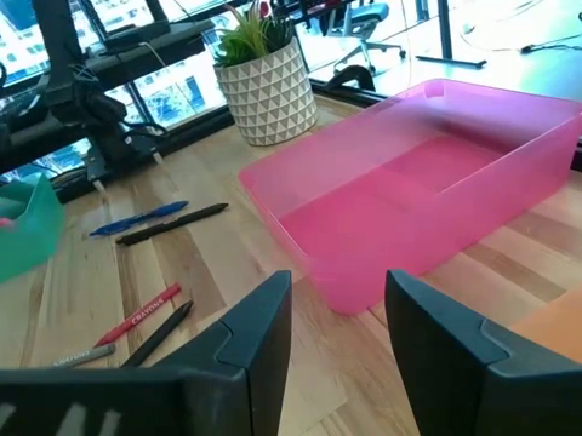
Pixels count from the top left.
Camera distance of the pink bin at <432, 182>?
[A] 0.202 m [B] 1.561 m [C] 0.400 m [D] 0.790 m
[C]
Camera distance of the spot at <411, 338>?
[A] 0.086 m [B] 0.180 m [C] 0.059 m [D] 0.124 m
[A]
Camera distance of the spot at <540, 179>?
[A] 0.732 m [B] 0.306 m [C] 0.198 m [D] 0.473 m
[B]
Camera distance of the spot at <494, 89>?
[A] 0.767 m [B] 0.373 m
[B]
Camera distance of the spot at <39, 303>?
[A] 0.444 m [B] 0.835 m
[A]
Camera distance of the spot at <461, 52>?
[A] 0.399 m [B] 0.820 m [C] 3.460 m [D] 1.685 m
[C]
